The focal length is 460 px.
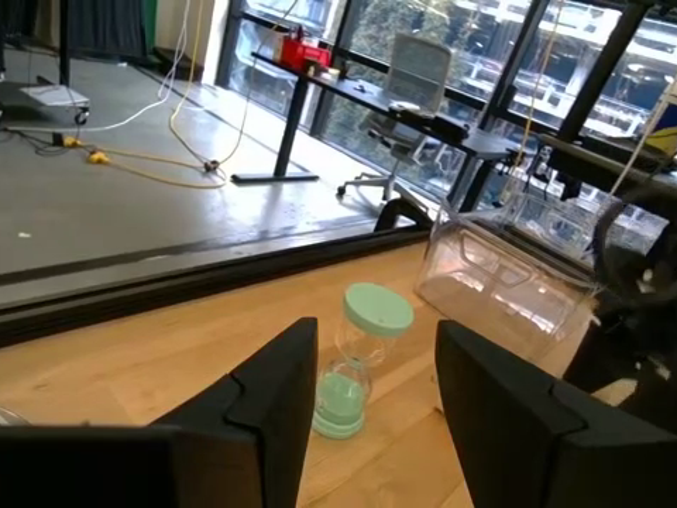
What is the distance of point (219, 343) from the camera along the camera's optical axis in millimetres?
349

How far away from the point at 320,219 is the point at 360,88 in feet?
2.60

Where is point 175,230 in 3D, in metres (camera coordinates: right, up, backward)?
(-0.783, 0.112, -2.179)

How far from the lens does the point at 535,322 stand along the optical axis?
0.44 meters

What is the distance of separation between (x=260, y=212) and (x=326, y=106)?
1759 mm

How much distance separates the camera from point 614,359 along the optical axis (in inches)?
14.65

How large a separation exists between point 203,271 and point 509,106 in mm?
3310

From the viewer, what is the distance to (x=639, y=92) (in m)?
2.50

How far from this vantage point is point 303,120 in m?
4.19

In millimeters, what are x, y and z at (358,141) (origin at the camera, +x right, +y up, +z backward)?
(170, 949, -3880)

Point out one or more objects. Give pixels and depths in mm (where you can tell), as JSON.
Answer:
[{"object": "small green hourglass", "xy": [350, 359], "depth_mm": 288}, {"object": "clear box", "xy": [505, 275]}]

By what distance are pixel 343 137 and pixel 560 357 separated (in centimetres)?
365.8

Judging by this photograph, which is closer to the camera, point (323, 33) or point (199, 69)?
point (323, 33)

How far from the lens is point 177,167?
283.8 cm

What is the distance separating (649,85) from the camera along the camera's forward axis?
8.093 feet

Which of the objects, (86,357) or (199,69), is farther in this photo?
(199,69)

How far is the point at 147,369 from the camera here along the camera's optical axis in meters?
0.31
